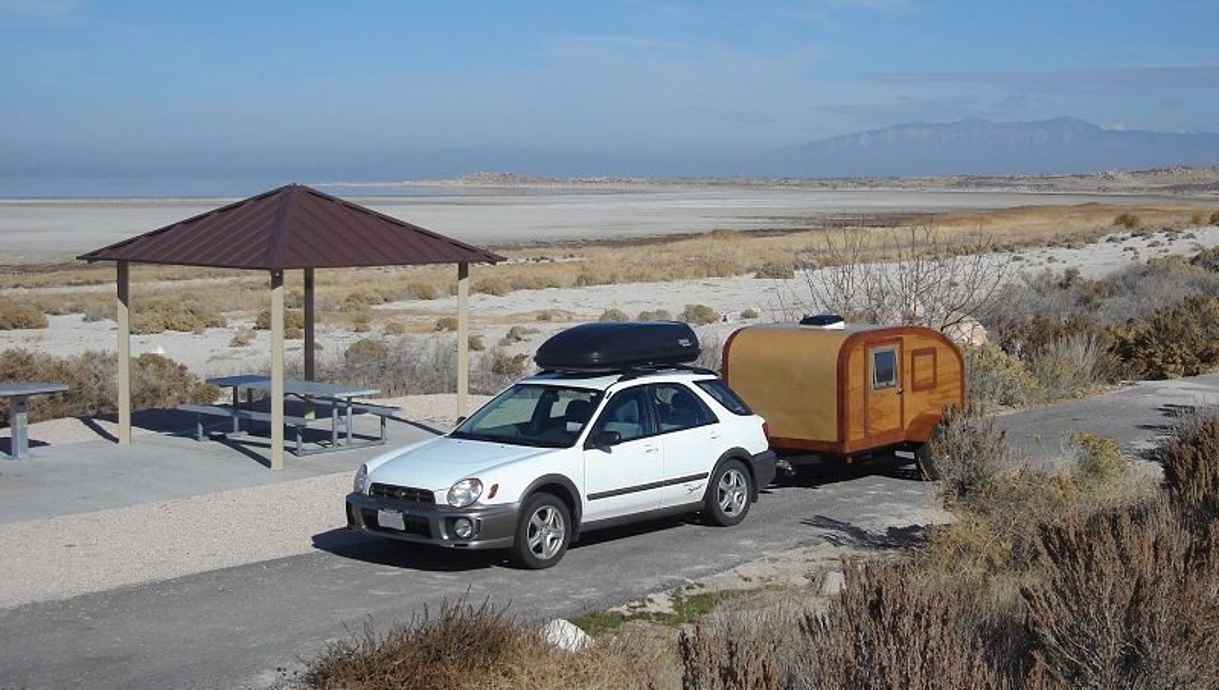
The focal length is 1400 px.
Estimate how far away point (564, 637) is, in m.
7.570
